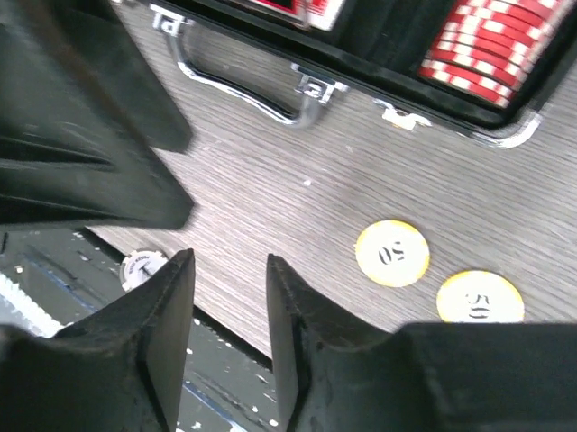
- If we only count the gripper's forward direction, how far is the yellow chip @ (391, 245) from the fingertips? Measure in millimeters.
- Roughly 51 mm
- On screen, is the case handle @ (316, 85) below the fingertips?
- No
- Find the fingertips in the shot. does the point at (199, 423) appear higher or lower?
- Lower
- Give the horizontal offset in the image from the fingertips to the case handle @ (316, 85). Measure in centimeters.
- Right by 4.5 cm
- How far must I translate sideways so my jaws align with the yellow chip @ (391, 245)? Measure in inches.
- Right by 3.7 in
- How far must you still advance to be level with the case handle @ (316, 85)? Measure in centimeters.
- Roughly 10.1 cm
